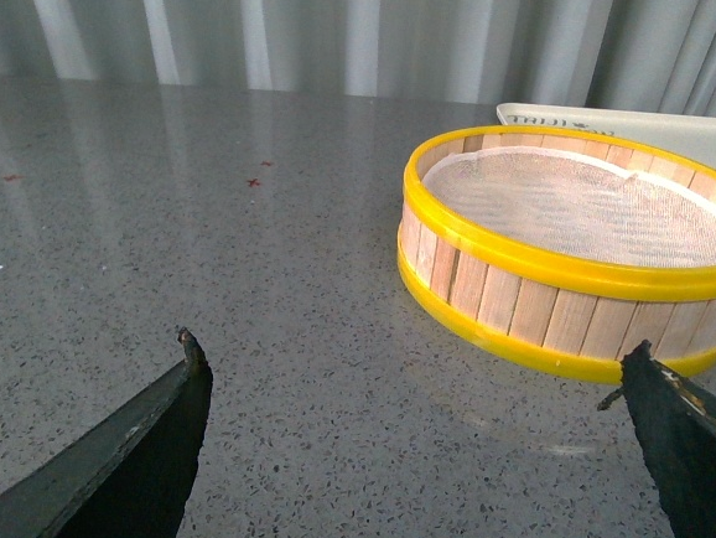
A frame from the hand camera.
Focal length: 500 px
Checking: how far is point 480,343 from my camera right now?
26.0 centimetres.

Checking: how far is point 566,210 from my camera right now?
34.9 centimetres.

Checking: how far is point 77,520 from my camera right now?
6.1 centimetres.

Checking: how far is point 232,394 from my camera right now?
23.1 centimetres.

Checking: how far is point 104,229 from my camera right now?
36.1 centimetres.

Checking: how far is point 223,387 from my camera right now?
23.5 centimetres.

